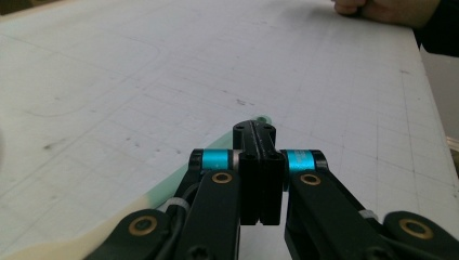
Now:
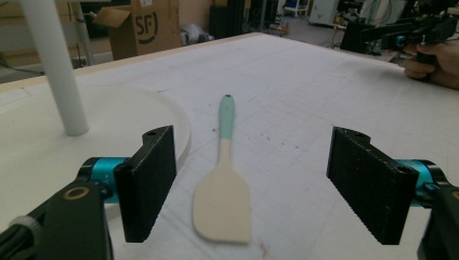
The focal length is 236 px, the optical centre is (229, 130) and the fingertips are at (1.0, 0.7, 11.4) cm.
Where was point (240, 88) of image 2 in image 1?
[116, 60]
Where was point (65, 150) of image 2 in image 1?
out of view
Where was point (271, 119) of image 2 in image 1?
[149, 108]
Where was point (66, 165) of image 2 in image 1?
out of view
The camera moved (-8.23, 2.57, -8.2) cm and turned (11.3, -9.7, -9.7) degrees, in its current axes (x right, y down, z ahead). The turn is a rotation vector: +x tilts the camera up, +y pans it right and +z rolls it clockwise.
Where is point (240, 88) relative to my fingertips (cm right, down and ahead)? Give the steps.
Same point in image 1: (116, 60)
Lens distortion: small
Corrected for the turn = (116, 60) rotated by (-11.3, 9.7, 9.7) degrees = (173, 98)
Parallax in x = 173 - 240 = -67 px
Pixels from centre = 173 - 229 = -56 px
Depth = (focal length * move right - pixels from centre * move ahead) / parallax = (236 * (-8.23) - (-56) * (-8.2)) / (-67) = (-1942.28 - 459.2) / (-67) = -2401.48 / (-67) = 35.8 cm
Right of the camera = (x - centre x) * depth / focal length = (240 - 229) * 35.8 / 236 = 1.7 cm
Down from the camera = (y - centre y) * depth / focal length = (88 - 130) * 35.8 / 236 = -6.4 cm
Offset = (right, down, depth) - fingertips = (1.7, -6.4, 35.8) - (1.0, 0.7, 11.4) = (0.7, -7.1, 24.4) cm
Between the fingers? no
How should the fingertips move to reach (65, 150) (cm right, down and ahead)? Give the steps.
Same point in image 1: out of view, so can't triangulate
Depth: about 19.6 cm
Right of the camera: about -13.8 cm
Down from the camera: about 1.7 cm
Offset = (right, down, depth) - fingertips = (-13.8, 1.7, 19.6) - (1.0, 0.7, 11.4) = (-14.8, 1.0, 8.2) cm
Between the fingers? no
